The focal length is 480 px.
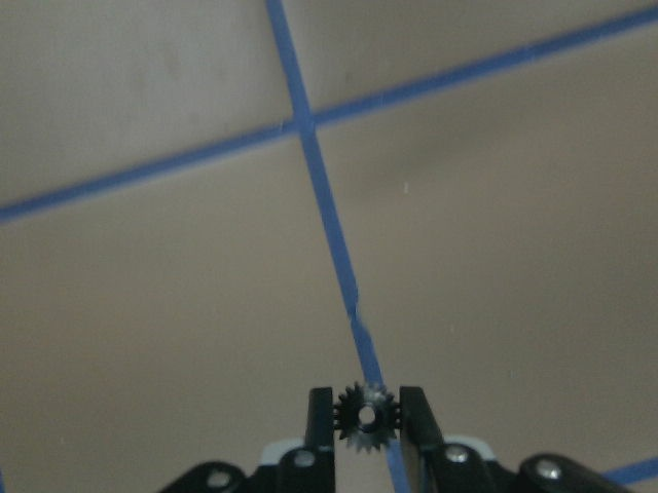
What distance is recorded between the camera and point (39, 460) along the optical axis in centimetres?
29.0

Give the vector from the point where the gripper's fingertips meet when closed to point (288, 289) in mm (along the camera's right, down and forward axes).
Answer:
(-37, -32, 123)

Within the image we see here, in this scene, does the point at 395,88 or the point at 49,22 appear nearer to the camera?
the point at 395,88

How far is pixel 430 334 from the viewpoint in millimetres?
275

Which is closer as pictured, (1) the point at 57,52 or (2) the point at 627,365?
(2) the point at 627,365

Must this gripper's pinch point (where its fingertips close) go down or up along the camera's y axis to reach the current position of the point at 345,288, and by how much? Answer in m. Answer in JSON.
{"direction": "up", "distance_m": 0.033}

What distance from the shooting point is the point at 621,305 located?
10.53 inches

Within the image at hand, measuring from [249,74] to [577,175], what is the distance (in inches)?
7.95

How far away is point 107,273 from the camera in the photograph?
293 millimetres

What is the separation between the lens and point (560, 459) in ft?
0.350

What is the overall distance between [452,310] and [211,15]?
232 millimetres

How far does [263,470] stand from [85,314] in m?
0.229

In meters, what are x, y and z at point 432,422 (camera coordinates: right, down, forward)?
(0.027, 0.047, 0.127)

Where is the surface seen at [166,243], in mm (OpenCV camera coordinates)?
(-100, -2, 291)

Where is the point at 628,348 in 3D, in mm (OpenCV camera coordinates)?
(166, 57, 266)

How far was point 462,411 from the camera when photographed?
27.1 cm

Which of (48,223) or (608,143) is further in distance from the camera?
(48,223)

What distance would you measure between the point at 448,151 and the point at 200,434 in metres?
0.222

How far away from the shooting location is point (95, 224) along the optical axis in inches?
11.62

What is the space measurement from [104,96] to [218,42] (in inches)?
3.12

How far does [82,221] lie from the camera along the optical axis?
29.6 centimetres

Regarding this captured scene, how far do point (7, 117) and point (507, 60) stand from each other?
0.312 metres

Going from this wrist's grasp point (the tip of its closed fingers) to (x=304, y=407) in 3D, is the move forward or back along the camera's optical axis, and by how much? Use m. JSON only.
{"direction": "forward", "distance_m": 0.118}

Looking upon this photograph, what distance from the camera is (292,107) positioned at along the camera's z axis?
0.947ft

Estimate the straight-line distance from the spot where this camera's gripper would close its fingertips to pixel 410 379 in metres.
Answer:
0.121
